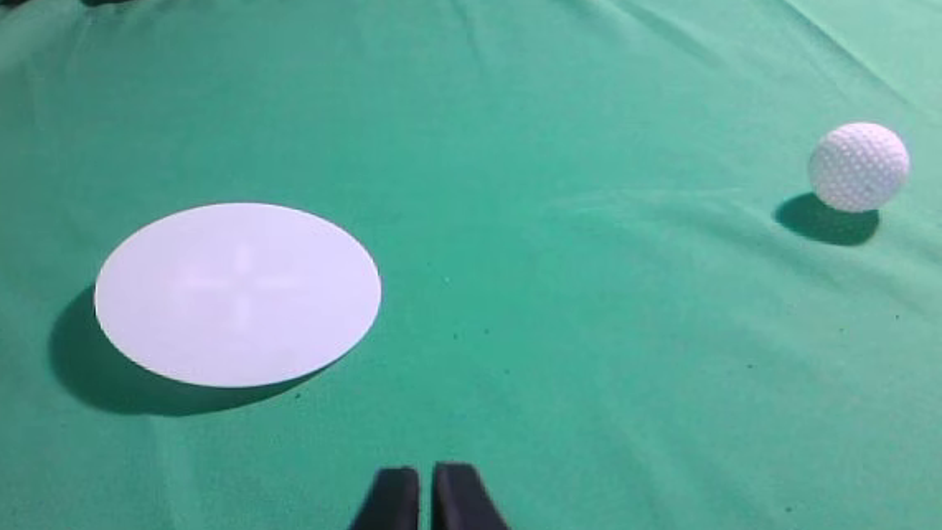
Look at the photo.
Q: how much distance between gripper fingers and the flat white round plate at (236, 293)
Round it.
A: 0.24 m.
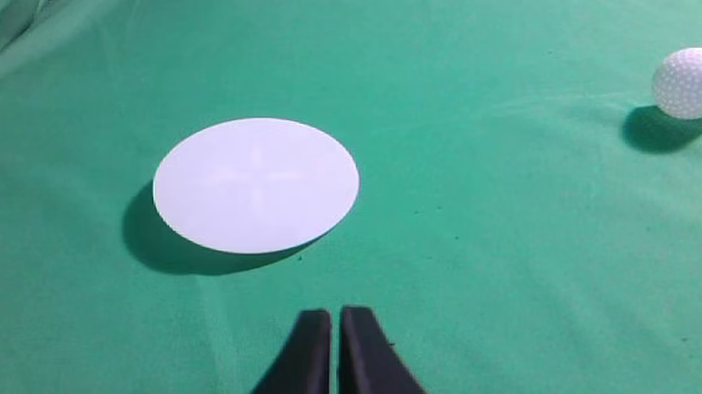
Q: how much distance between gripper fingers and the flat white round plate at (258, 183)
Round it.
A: 0.24 m.
